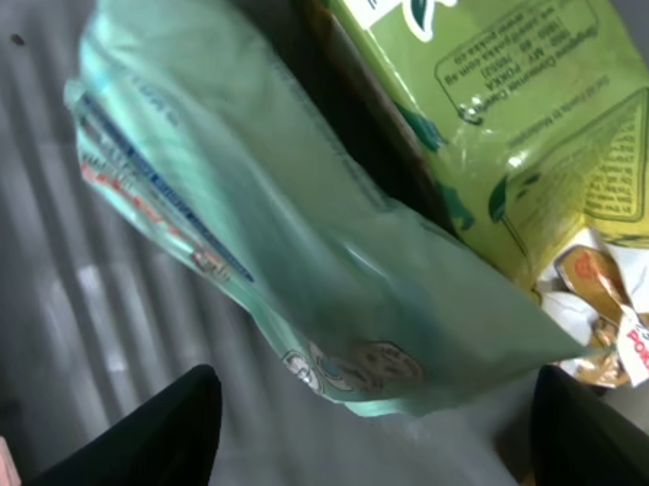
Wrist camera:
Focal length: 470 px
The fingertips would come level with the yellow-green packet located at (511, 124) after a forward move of 0.3in.
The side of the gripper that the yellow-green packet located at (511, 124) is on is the right.
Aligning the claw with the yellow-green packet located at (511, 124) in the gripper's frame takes 1.0in right and 2.1in up.
